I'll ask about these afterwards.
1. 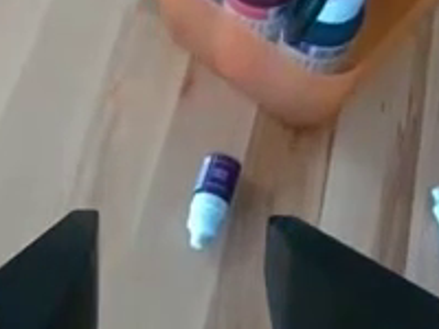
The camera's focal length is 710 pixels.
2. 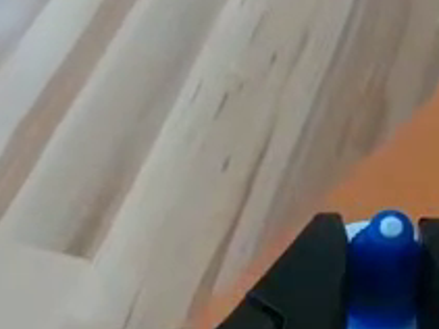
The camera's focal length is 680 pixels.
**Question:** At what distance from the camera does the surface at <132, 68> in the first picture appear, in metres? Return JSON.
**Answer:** {"result_m": 0.403}

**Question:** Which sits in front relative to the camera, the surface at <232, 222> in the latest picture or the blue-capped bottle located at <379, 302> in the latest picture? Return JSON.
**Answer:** {"result": "blue-capped bottle located at <379, 302> in the latest picture"}

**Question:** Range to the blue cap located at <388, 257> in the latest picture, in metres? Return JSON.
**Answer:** {"result_m": 0.098}

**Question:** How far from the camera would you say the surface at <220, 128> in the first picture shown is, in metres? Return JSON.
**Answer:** {"result_m": 0.391}

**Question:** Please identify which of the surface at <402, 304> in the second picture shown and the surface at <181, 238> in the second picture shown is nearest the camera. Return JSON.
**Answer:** {"result": "surface at <402, 304> in the second picture shown"}

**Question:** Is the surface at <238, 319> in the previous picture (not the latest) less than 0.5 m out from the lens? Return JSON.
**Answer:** {"result": true}

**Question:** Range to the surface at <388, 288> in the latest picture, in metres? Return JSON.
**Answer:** {"result_m": 0.099}

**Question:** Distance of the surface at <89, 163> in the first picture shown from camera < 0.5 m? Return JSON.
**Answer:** {"result": true}

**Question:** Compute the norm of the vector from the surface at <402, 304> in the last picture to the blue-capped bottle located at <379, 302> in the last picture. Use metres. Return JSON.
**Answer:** {"result_m": 0.004}

